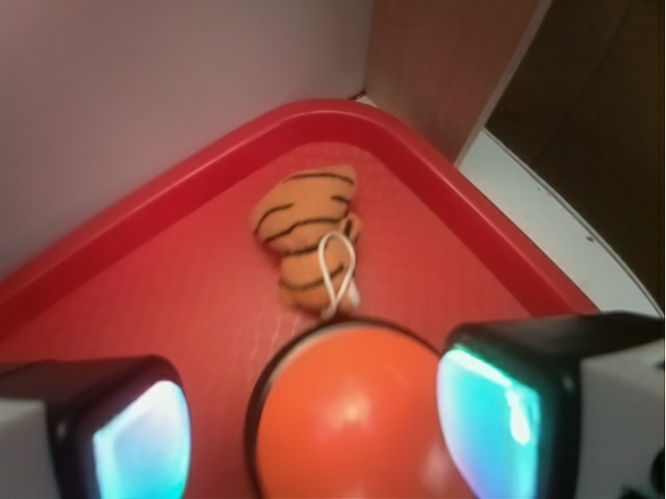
What distance separates point (131, 176) from the striped plush toy at (307, 239)? In meters, please. Answer: roughly 0.087 meters
For my depth test, please say which of the striped plush toy at (307, 239) and the orange button at (349, 416) is the farther object. Answer: the striped plush toy
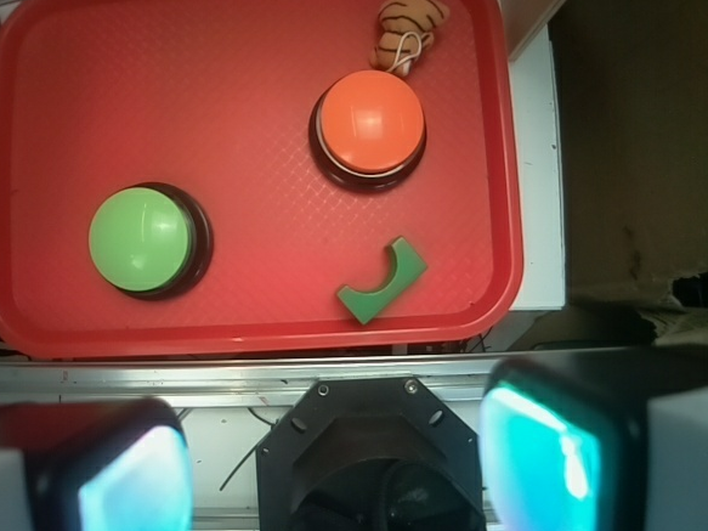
What distance separates the green notched block at (390, 293) from the pale green domed button at (143, 238)? In meters, please. Answer: roughly 0.173 meters
